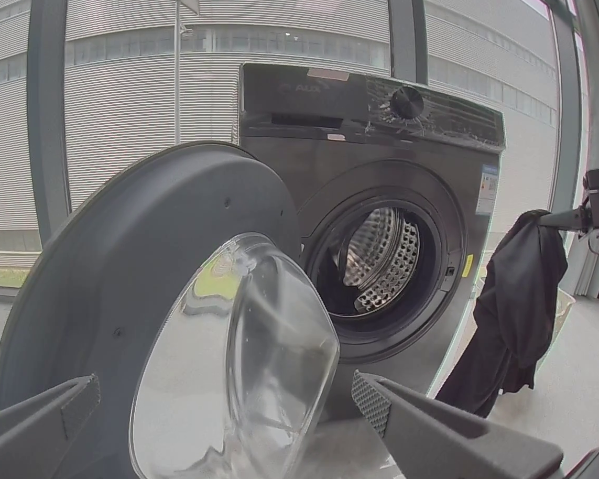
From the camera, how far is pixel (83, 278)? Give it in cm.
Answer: 10.3
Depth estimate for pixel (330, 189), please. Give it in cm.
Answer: 48.0
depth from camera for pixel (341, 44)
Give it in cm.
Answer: 102.3
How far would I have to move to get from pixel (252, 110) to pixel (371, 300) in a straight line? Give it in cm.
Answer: 64.6
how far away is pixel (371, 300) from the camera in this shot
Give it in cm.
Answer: 82.9
